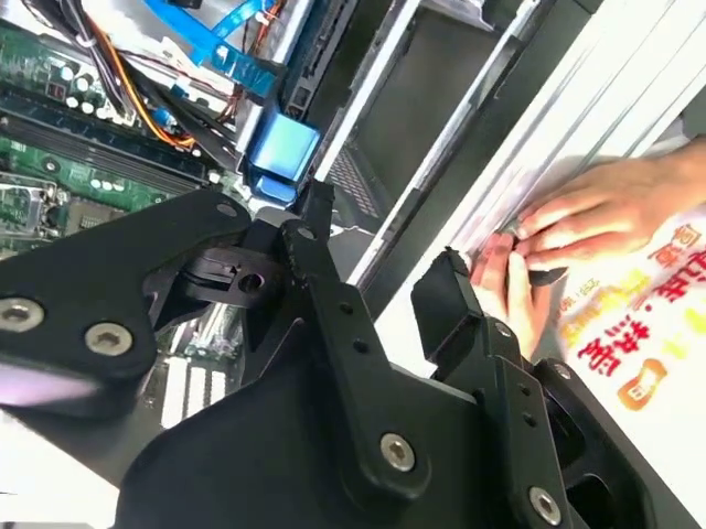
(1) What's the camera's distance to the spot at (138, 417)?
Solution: Around 0.065 metres.
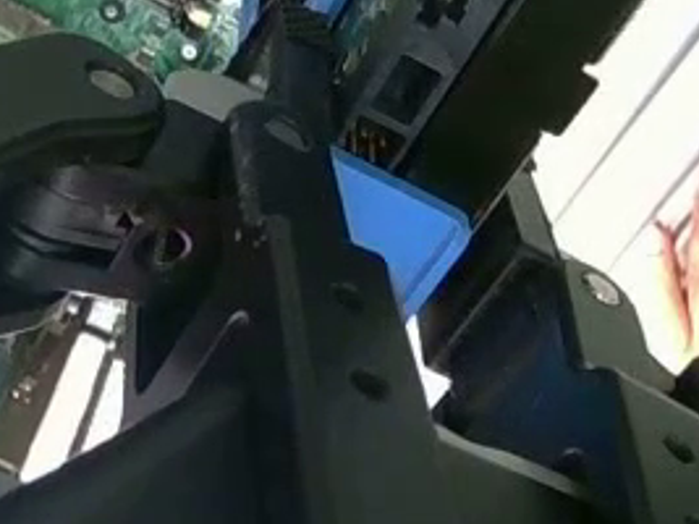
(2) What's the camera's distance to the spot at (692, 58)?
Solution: Around 0.479 metres.
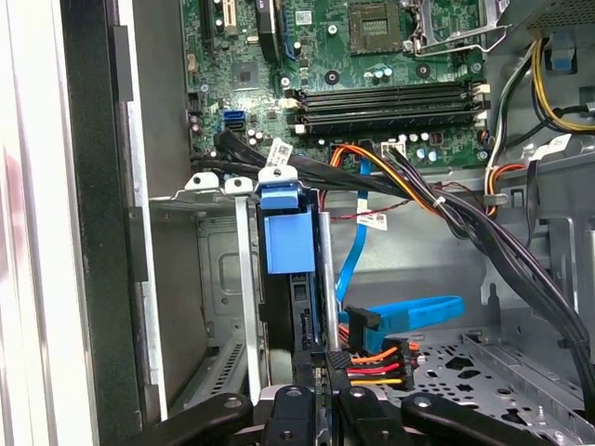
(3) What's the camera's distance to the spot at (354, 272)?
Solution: Around 0.322 metres.
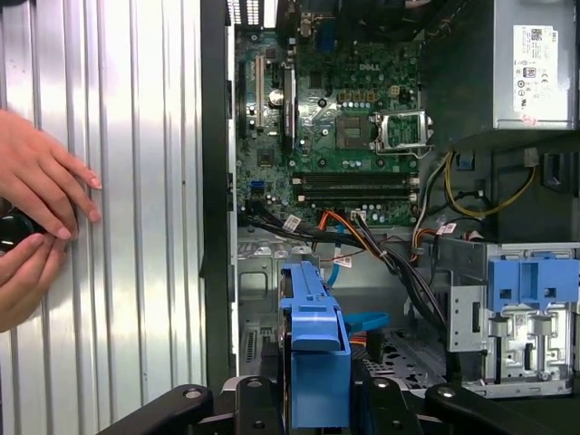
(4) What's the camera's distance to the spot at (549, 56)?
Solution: Around 0.326 metres.
